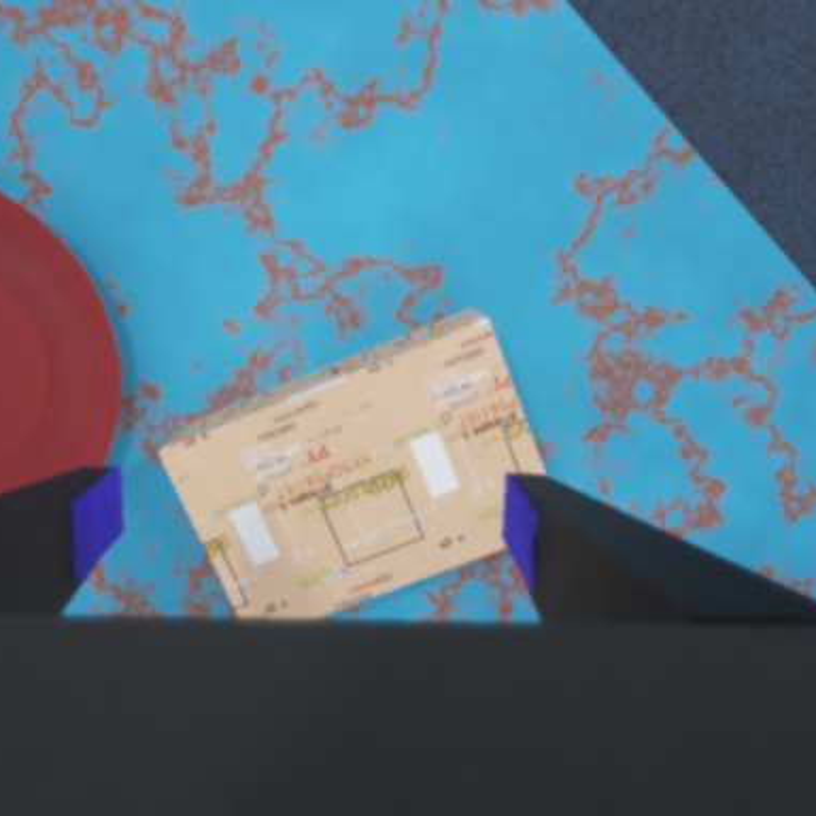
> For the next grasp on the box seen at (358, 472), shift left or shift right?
right
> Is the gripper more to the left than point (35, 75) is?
Nope.
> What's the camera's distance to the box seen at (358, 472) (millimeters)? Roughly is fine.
272
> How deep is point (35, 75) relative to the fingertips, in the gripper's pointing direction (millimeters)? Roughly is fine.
144
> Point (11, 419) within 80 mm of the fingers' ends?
Nope.
